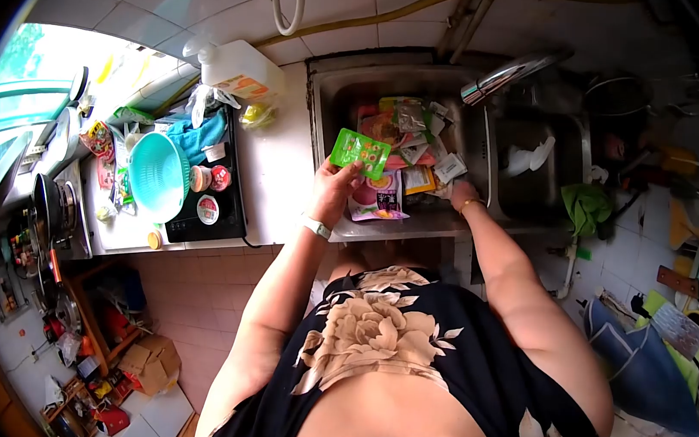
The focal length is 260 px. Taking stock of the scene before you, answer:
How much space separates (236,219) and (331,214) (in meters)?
0.286

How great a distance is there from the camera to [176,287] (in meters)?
1.731

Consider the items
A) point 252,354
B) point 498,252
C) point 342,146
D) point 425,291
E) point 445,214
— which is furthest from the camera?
point 445,214

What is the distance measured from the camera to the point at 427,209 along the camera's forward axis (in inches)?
29.25

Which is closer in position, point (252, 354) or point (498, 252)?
point (252, 354)

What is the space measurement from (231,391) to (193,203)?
49.0 cm

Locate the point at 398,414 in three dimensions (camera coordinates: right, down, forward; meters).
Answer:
(0.041, 0.172, 0.183)

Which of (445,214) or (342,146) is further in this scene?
(445,214)

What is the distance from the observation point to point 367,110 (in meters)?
0.704

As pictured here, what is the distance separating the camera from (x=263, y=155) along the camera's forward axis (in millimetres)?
621

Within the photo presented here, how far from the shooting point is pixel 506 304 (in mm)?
288

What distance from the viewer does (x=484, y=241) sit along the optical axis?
0.441 meters

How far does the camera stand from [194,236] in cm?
63.9

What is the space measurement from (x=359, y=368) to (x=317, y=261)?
9.06 inches

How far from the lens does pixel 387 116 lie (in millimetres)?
680

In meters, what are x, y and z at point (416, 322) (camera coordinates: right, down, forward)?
(0.077, 0.118, 0.277)

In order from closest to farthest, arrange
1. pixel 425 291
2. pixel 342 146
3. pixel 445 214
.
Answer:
pixel 425 291 < pixel 342 146 < pixel 445 214

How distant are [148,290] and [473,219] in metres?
2.555

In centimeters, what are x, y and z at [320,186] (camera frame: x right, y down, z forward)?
(-5.2, -5.6, 46.5)

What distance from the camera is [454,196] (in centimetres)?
60.7

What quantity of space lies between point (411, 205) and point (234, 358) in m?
0.605

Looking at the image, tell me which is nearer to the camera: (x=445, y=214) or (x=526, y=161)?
(x=526, y=161)

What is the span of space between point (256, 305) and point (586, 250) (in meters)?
1.043
